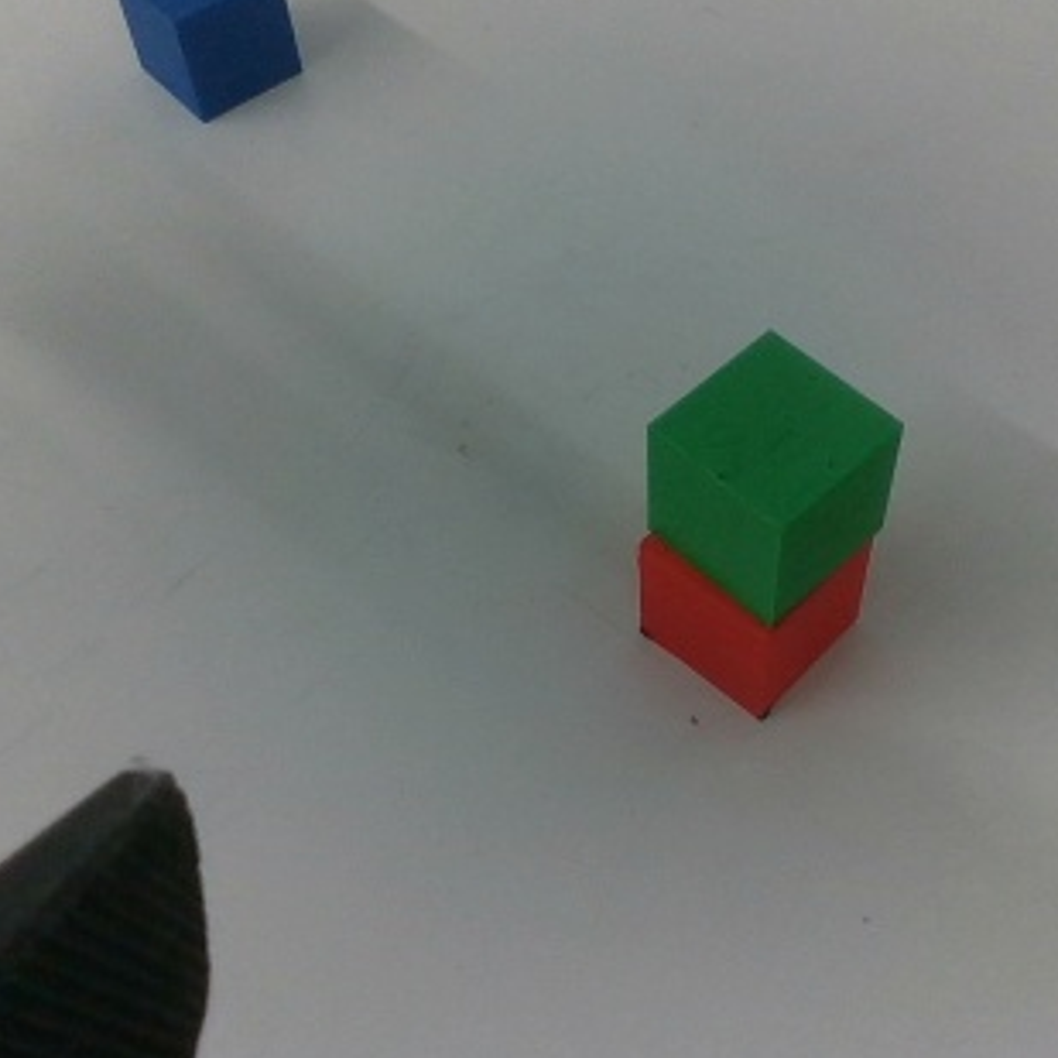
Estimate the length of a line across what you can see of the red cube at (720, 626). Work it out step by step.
True size ≈ 6.2 cm
Endpoints: (643, 624), (845, 631)
Size in the image = sqrt((845 - 643)^2 + (631 - 624)^2) = 202 px
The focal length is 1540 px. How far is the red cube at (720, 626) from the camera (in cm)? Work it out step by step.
Depth = focal length * true size / size in the image = 1540 * 6.2 / 202 = 47.3 cm
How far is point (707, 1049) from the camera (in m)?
0.417
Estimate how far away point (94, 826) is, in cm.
10.4
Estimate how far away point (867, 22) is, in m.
0.678
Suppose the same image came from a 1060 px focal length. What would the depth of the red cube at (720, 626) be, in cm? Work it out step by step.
Depth = focal length * true size / size in the image = 1060 * 6.2 / 202 = 32.5 cm
